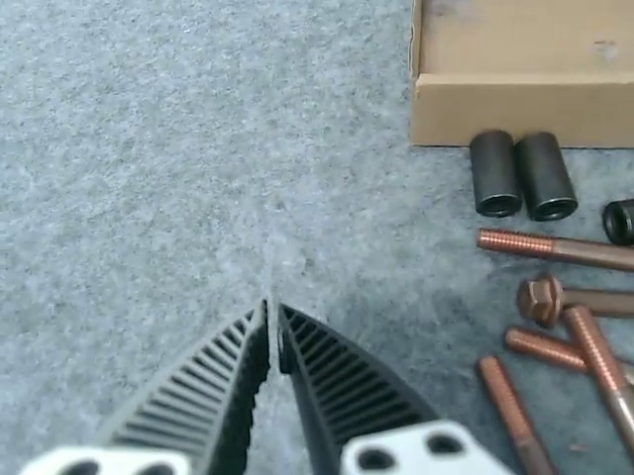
Query: Which has the lower depth value, the spot at pixel (134, 99) or the spot at pixel (432, 327)?
Result: spot at pixel (432, 327)
Query: I'm trying to figure out if the spot at pixel (536, 199) or the spot at pixel (100, 259) is closer to the camera. Which?
Result: spot at pixel (536, 199)
Query: Is it the case that the spot at pixel (48, 417) is closer to the camera than the spot at pixel (144, 35)? (Y/N)
Result: Y
Query: In three-dimensional space, how far apart are the spot at pixel (379, 218) and the spot at pixel (100, 259) (cm)? Leave out the unit.
Result: 12.7
Query: In this picture, how far from the camera is the spot at pixel (379, 218) (cm)? Leave out the unit.
Result: 18.7
